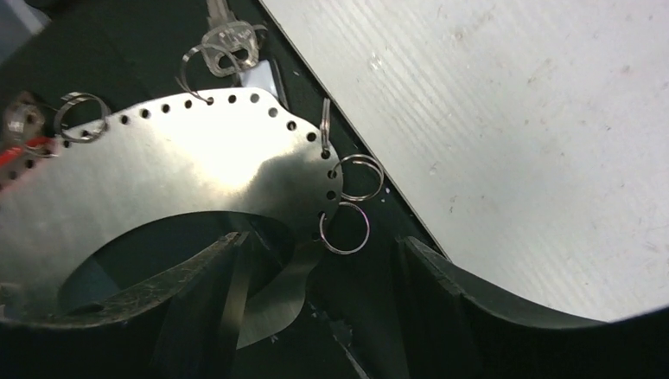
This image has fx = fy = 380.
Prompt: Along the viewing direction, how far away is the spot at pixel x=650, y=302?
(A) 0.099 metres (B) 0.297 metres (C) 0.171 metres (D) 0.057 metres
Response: (C)

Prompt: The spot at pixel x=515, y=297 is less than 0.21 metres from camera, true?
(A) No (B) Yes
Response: (B)

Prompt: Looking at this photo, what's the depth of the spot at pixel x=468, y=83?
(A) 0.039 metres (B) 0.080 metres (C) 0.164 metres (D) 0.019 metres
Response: (C)

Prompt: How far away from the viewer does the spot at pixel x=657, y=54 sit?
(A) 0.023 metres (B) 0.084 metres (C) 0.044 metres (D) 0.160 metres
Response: (D)

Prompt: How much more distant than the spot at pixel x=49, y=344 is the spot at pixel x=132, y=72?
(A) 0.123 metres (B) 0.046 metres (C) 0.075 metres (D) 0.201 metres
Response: (A)

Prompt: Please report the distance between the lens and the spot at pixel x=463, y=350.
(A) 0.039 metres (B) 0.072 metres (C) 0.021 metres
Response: (B)

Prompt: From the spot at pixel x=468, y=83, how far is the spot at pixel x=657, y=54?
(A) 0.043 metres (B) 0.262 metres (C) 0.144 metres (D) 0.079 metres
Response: (D)

